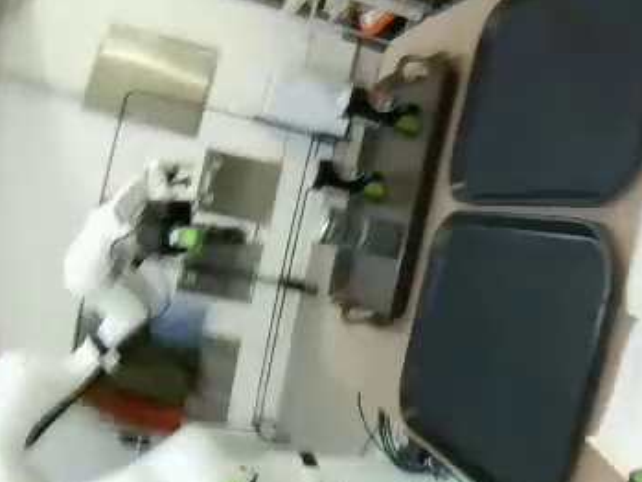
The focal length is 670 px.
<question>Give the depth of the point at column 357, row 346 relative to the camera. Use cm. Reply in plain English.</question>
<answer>The point at column 357, row 346 sits 100.5 centimetres from the camera.</answer>
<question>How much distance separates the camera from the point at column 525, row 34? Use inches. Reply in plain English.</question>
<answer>The point at column 525, row 34 lies at roughly 28.1 inches from the camera.</answer>
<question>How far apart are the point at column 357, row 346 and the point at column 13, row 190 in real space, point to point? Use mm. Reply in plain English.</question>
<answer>The distance separating the point at column 357, row 346 and the point at column 13, row 190 is roughly 4016 millimetres.</answer>
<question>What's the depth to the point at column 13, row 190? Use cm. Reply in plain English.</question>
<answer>The point at column 13, row 190 appears at a camera distance of 431.9 centimetres.</answer>
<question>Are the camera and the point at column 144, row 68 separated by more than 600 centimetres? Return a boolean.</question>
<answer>False</answer>
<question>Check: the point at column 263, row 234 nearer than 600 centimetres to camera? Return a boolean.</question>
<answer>True</answer>
